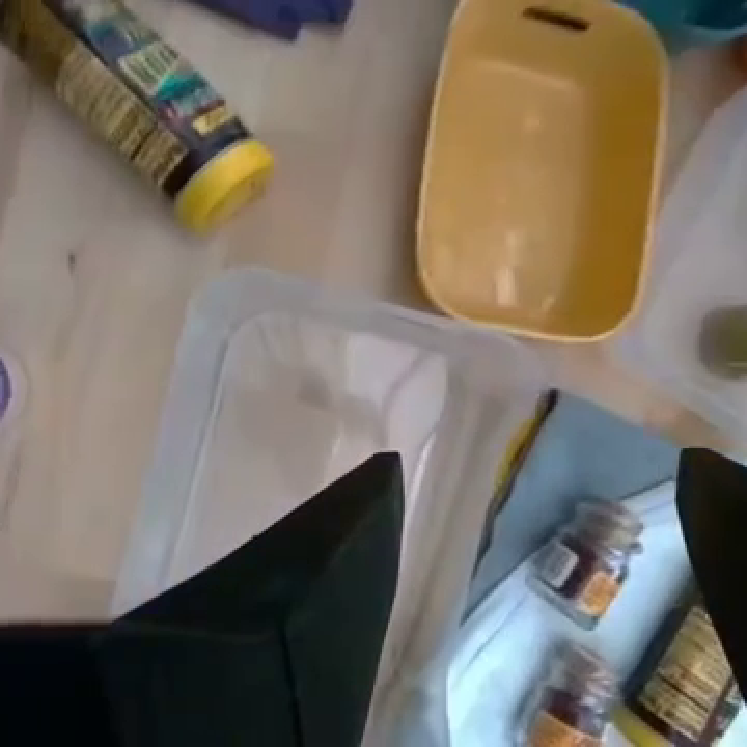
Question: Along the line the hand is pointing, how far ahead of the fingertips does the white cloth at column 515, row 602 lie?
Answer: 18.4 cm in the pointing direction.

